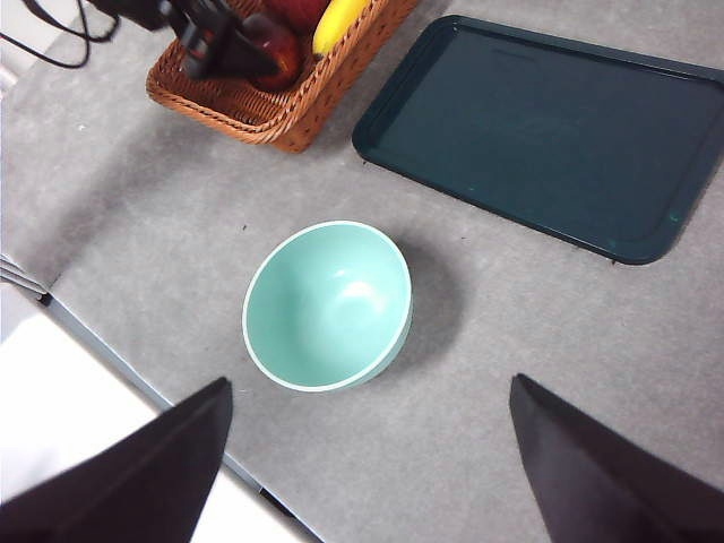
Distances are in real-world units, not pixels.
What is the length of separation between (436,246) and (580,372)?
0.136 m

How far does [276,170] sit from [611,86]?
0.289m

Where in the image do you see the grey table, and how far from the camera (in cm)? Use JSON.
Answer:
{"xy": [543, 339], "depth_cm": 33.5}

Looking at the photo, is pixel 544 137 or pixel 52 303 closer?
pixel 544 137

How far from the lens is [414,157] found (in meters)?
0.427

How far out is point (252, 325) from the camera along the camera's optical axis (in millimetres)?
350

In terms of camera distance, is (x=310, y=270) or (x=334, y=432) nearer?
(x=334, y=432)

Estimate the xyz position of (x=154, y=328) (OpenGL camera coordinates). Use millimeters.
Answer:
(-188, -51, -445)

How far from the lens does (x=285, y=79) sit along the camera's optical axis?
1.614 feet

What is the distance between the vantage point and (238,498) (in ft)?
1.177

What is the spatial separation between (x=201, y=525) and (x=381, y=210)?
26.8 centimetres

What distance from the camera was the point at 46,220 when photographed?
55.7 cm

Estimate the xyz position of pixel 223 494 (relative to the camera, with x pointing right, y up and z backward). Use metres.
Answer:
(-0.105, -0.160, -0.363)

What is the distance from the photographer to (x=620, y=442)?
0.088 meters

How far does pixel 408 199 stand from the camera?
0.416 metres

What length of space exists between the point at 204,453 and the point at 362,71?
17.72 inches

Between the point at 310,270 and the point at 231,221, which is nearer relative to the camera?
the point at 310,270

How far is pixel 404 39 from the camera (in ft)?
1.617
